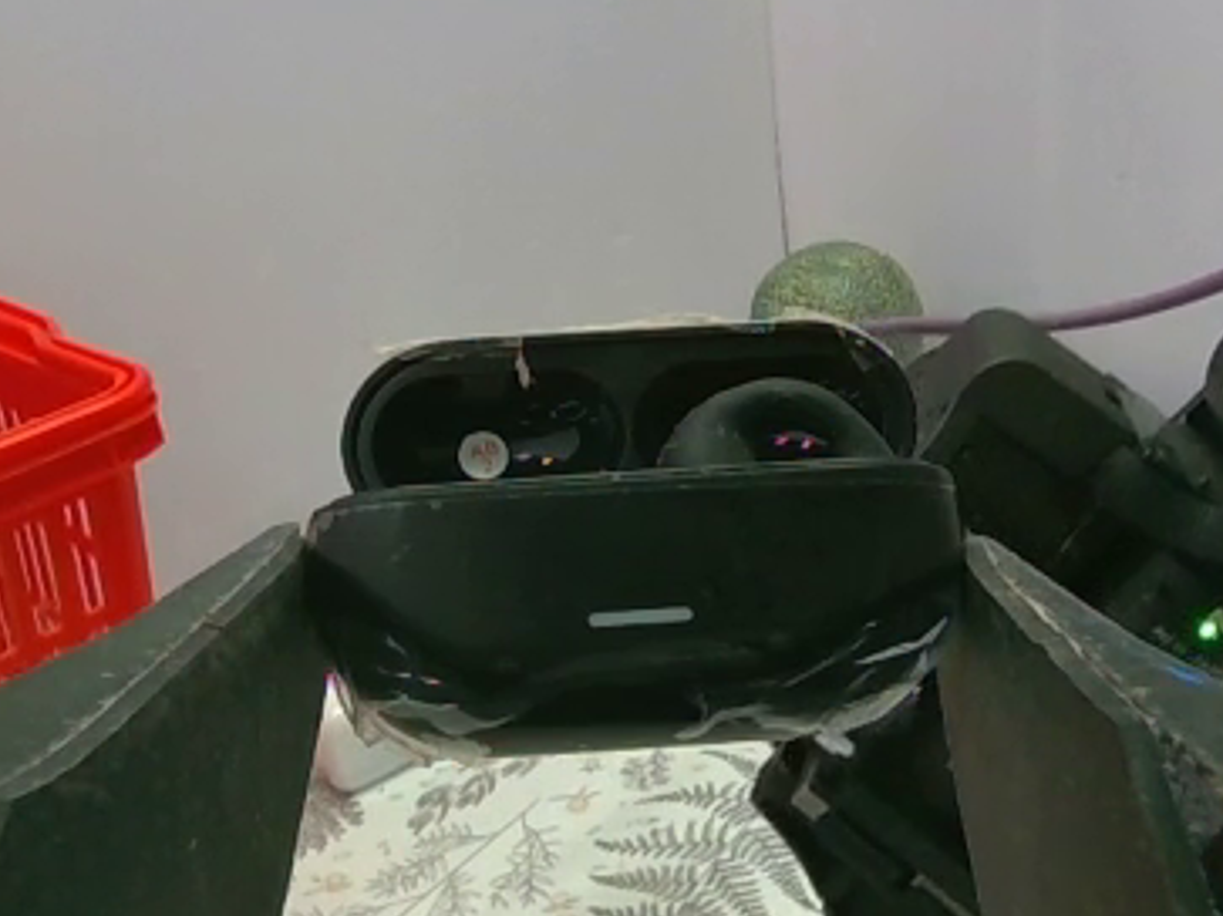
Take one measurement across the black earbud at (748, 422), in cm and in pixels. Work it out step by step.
Actual span ≈ 2.1 cm
Endpoints: (676, 428), (861, 415)
Apparent span = √((861 − 676)² + (428 − 415)²) = 185 px
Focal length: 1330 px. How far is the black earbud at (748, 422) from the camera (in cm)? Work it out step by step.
Distance from the camera = focal length × actual span / apparent span = 1330 × 2.1 / 185 = 15.1 cm
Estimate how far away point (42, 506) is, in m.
0.42
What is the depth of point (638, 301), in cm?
100.0
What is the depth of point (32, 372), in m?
0.49
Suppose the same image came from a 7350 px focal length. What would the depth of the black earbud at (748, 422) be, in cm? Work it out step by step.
Distance from the camera = focal length × actual span / apparent span = 7350 × 2.1 / 185 = 83.4 cm
